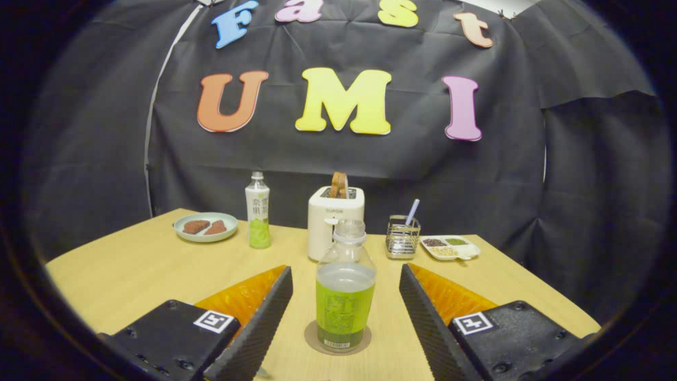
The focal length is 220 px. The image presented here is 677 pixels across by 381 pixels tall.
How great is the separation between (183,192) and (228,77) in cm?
59.6

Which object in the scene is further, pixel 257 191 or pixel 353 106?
pixel 353 106

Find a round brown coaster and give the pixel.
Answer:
[318,345]

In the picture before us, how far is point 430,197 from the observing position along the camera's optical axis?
0.754 meters

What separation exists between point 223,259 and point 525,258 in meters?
1.200

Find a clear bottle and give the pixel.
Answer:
(345,286)

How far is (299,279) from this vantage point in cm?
40.5

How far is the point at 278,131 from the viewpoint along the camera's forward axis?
2.427 ft

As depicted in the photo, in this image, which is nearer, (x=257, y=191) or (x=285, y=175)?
(x=257, y=191)

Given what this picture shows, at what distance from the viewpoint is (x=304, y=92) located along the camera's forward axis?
72.5cm

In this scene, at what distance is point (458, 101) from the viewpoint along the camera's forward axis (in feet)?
2.246

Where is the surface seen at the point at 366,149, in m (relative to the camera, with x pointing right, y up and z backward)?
(0.097, 0.163, -0.742)

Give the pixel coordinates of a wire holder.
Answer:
(402, 237)

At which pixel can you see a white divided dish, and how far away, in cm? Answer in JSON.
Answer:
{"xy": [450, 247], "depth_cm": 53.9}

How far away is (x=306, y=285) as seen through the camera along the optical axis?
15.21 inches

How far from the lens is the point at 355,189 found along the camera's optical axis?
0.618 m

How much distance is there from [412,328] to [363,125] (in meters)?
0.695

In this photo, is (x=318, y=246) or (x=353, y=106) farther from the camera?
(x=353, y=106)

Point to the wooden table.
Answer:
(134,273)

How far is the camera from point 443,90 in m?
0.689

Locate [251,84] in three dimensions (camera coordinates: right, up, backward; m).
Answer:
(-0.348, 0.472, -0.714)

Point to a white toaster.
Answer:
(333, 222)

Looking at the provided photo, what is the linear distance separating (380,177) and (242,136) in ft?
1.762
